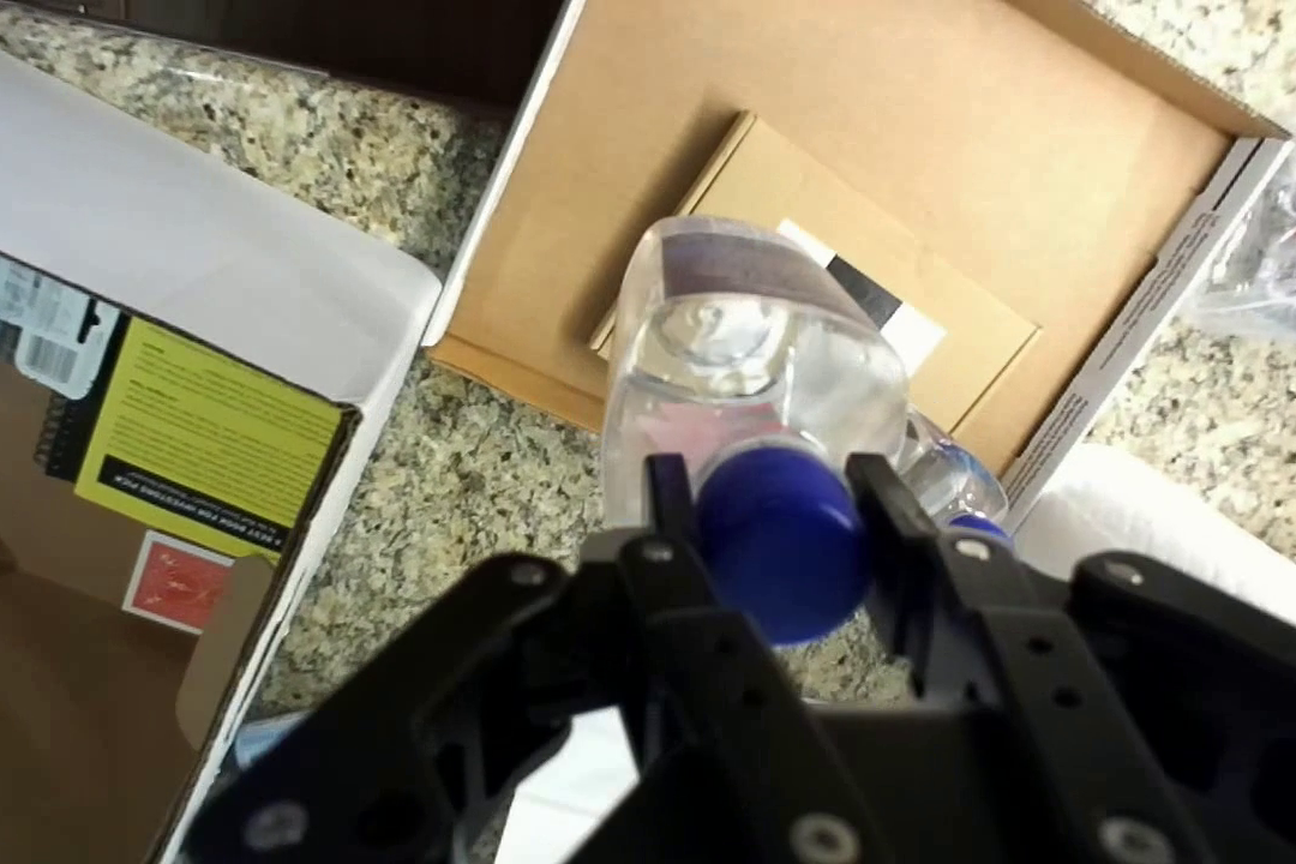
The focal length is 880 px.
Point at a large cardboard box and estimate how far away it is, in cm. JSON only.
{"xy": [1068, 166], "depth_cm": 53.0}
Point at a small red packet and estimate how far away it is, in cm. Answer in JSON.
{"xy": [178, 583], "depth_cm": 57.7}
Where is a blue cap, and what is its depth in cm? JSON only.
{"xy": [780, 526], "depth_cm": 14.3}
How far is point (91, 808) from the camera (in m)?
0.463
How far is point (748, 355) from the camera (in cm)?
19.8
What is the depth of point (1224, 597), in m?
0.117
